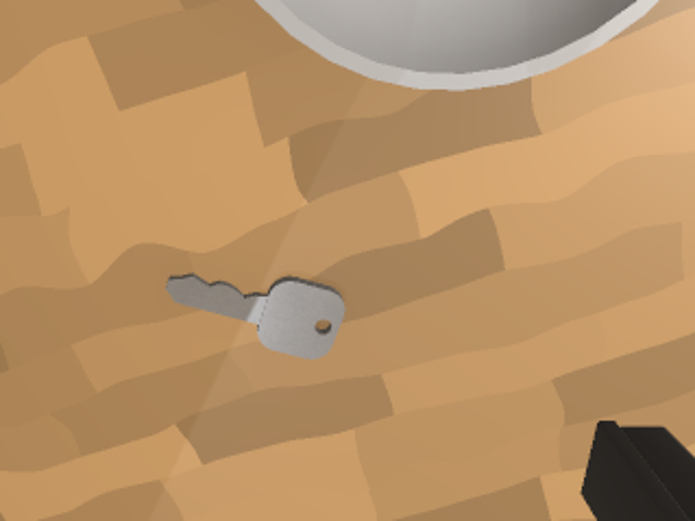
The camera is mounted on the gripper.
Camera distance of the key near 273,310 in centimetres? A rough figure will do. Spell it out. Twenty centimetres.
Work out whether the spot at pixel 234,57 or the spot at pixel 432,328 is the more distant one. The spot at pixel 432,328.
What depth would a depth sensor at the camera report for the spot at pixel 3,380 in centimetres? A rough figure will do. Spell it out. Twenty centimetres.
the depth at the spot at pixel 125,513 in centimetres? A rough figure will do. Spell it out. Twenty-two centimetres.
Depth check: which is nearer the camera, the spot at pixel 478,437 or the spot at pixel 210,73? The spot at pixel 210,73.
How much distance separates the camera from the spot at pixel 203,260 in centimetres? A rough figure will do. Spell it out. Nineteen centimetres.
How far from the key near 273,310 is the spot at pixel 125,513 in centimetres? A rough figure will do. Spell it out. Seven centimetres.
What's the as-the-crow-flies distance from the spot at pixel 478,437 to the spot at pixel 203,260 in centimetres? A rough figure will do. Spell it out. Eight centimetres.
